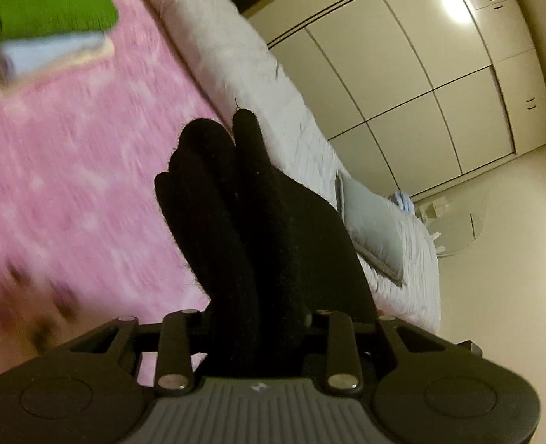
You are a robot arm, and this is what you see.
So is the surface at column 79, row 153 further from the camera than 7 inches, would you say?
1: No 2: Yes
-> 2
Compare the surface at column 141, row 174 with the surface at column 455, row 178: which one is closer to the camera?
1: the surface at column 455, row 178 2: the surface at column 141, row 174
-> 2
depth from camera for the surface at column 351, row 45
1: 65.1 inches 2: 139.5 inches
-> 1
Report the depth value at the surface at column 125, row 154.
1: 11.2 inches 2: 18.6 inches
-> 2
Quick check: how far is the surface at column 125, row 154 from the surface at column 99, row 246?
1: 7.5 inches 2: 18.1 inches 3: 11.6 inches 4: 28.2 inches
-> 1
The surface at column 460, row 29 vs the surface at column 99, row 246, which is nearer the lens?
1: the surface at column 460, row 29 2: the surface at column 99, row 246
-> 2
